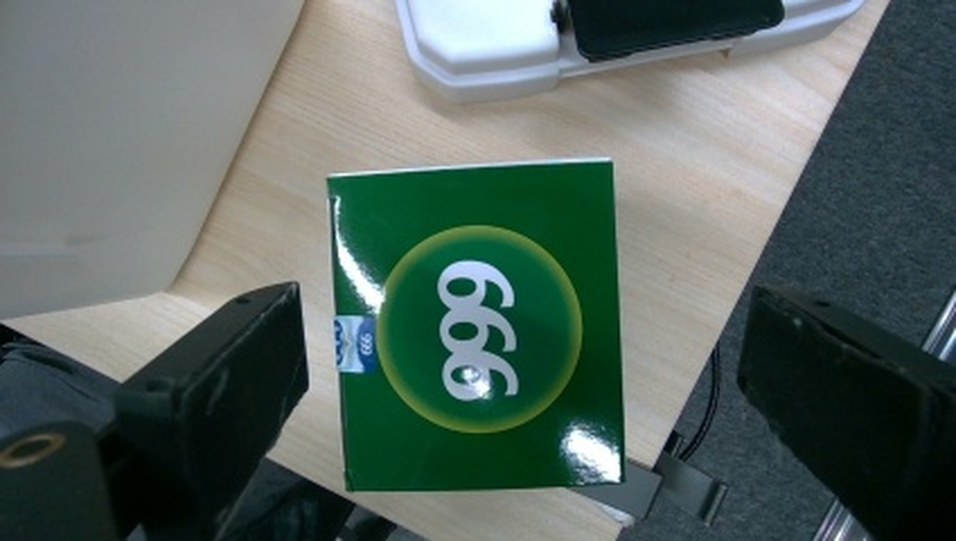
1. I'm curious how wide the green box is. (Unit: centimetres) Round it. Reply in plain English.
The true width of the green box is 7 cm.
